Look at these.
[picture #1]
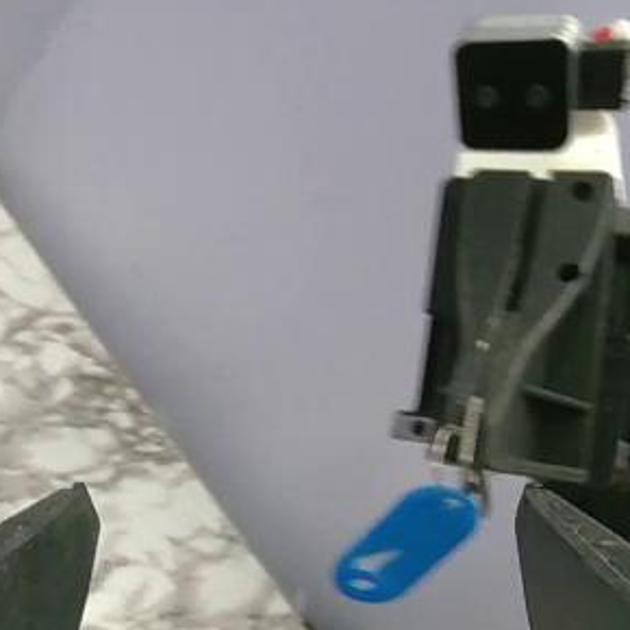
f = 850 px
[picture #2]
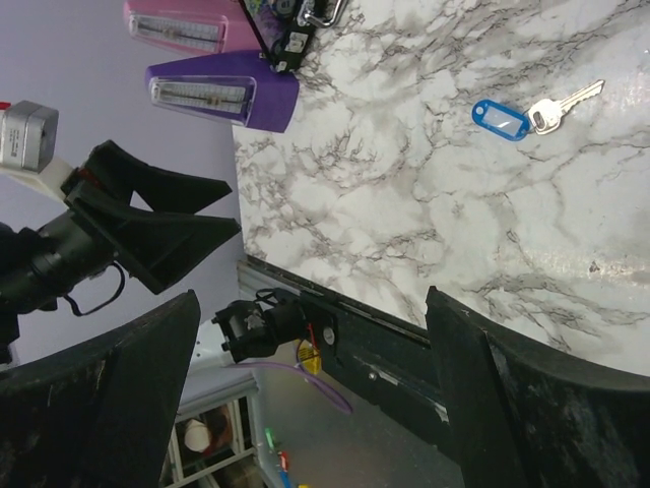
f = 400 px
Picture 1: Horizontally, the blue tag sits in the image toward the right.
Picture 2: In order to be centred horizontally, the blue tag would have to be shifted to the left.
